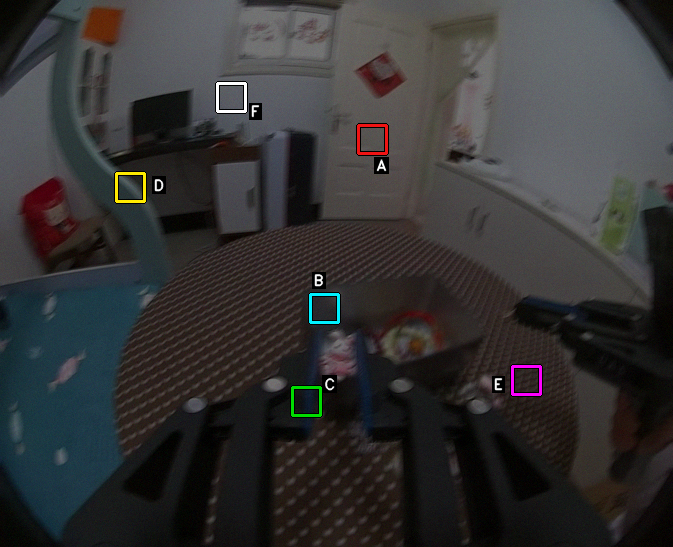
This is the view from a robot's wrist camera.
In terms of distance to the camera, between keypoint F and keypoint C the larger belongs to keypoint F.
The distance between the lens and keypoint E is 21.9cm.
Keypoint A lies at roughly 198.1cm from the camera.
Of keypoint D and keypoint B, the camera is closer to keypoint B.
